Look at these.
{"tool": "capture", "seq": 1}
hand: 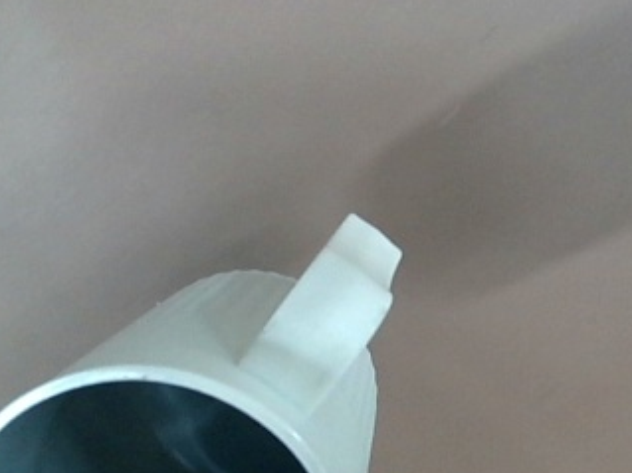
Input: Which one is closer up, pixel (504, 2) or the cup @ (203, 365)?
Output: The cup @ (203, 365).
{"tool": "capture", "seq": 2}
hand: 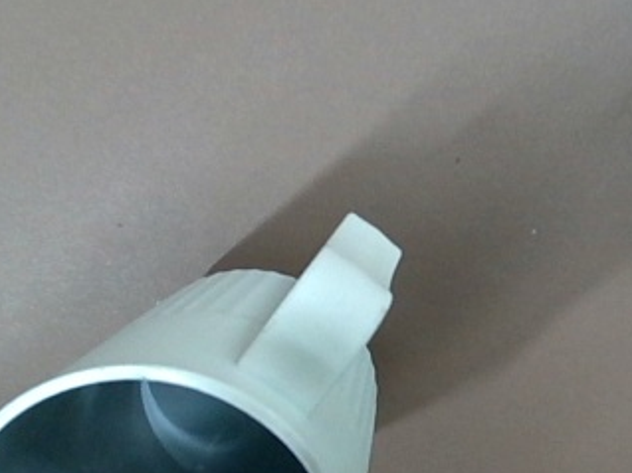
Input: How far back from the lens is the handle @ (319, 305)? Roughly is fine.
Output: Approx. 159 mm.
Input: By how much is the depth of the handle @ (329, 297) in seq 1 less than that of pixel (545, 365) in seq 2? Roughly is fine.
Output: 88 mm.
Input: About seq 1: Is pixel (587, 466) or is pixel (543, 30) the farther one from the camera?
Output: Pixel (587, 466).
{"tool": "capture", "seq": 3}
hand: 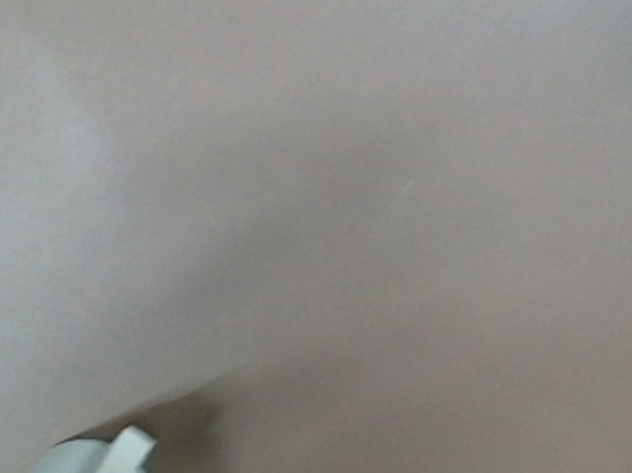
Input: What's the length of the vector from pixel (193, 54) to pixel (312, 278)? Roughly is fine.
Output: Approx. 141 mm.
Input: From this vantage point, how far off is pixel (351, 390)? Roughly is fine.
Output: Approx. 467 mm.
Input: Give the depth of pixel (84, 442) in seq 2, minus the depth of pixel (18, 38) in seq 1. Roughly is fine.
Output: -120 mm.
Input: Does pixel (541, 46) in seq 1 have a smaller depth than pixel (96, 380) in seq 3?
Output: Yes.
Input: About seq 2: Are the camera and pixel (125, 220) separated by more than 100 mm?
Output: Yes.
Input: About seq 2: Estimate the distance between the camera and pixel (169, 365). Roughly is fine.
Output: Approx. 144 mm.
